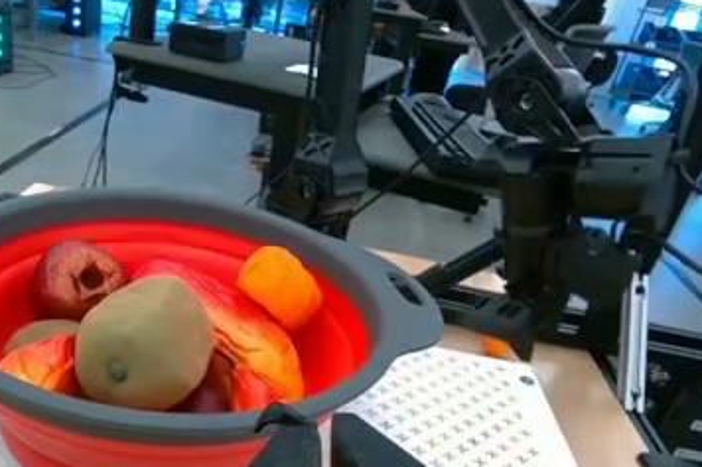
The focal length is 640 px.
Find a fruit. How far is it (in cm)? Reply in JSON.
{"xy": [146, 335], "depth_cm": 22.3}
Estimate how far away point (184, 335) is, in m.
0.236
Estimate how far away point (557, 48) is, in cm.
52.8
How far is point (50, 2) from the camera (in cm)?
559.4
